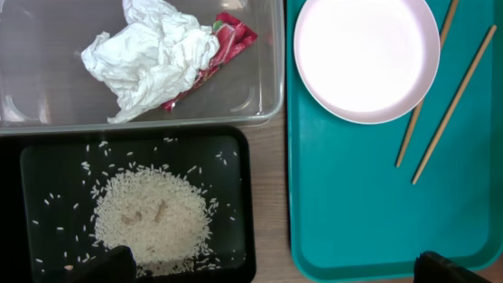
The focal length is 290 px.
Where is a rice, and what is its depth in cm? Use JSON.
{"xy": [149, 220], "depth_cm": 35.1}
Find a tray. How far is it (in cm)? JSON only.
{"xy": [5, 203], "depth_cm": 31.6}
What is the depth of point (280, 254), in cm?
37.8
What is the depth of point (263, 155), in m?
0.368
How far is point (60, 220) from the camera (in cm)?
33.9
